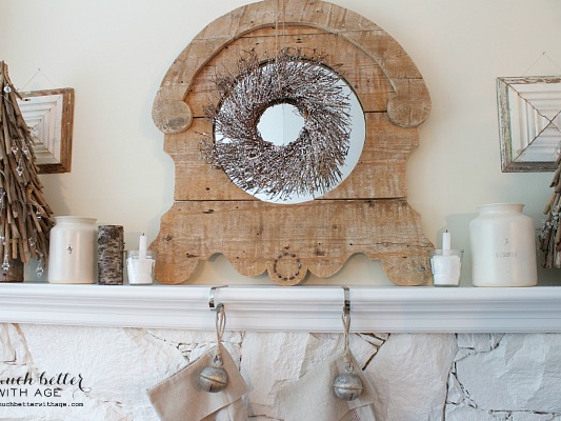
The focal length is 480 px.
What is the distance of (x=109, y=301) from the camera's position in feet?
3.52

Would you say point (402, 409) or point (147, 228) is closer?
point (402, 409)

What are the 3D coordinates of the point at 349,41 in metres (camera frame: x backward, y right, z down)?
(-1.22, 0.18, -0.43)

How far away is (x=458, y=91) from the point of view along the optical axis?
123 cm

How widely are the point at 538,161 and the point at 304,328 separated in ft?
2.32

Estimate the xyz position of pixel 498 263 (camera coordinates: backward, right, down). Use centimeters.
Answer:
(-102, 46, 11)

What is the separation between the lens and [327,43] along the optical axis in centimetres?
123

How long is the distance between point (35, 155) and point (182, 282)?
54 centimetres

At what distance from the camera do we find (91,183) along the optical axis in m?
1.30

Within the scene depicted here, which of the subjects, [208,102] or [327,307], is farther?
[208,102]

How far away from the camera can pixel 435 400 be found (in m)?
1.06

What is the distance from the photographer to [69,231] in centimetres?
114

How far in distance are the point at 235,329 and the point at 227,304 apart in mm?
78

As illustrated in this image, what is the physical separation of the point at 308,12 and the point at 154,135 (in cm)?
52

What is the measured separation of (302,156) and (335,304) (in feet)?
1.21

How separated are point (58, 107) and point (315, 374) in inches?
38.7

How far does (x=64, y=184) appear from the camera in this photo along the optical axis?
1.31 meters

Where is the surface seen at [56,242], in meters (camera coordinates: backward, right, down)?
(-1.14, -0.54, 0.08)

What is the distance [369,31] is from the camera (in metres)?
1.22

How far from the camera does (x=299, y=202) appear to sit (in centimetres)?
119
